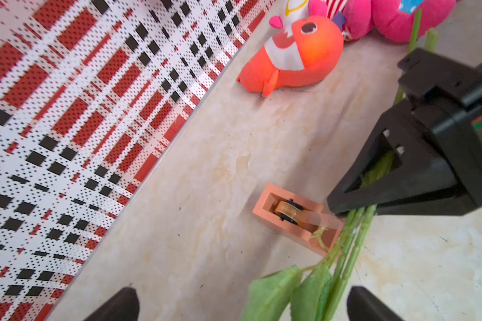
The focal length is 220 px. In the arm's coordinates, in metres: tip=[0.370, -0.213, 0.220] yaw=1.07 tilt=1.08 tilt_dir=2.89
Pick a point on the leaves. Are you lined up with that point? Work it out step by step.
Leaves: pixel (266, 305)
Spot straight below the gripper: (271, 304)
Error right in the image ≈ -0.003 m
Error up in the image ≈ -0.001 m
Image right, in the arm's axes = (cos(yaw), sin(yaw)) = (cos(1.07), sin(1.07)) = (0.480, 0.877)
Image up, in the arm's axes = (-sin(yaw), cos(yaw)) = (-0.877, 0.480)
Move = error right · image right + error up · image up = -0.003 · (0.480, 0.877) + (-0.001) · (-0.877, 0.480) = (-0.001, -0.003) m
Goal = tip + move = (0.370, -0.213) + (-0.001, -0.003) = (0.369, -0.216) m
Distance to move = √((-0.001)² + (-0.003)²) = 0.003 m
Lined up (within 0.02 m)? 0.003 < 0.02, so yes
